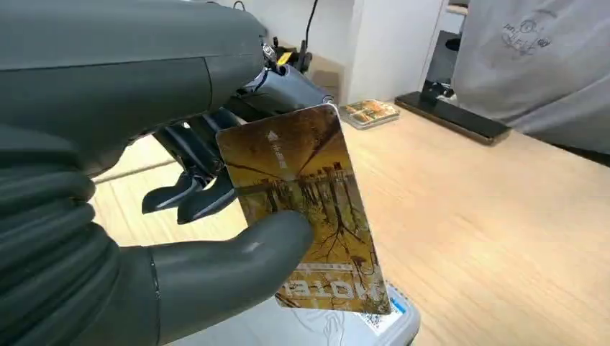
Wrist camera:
For this photo, is the surface at (380, 236) or the surface at (429, 96) closer to the camera? Use a full sentence.
Looking at the surface at (380, 236) and the surface at (429, 96), the camera sits closer to the surface at (380, 236).
Estimate depth: the surface at (162, 157). Give it in centimetres. Use a full sentence.
From where the picture was taken, the surface at (162, 157) is about 33.4 centimeters away.
Next, the distance between the surface at (380, 236) and the surface at (429, 96). Give it in centimetres. Reply in plain English.
Straight-line distance, the surface at (380, 236) to the surface at (429, 96): 34.5 centimeters.
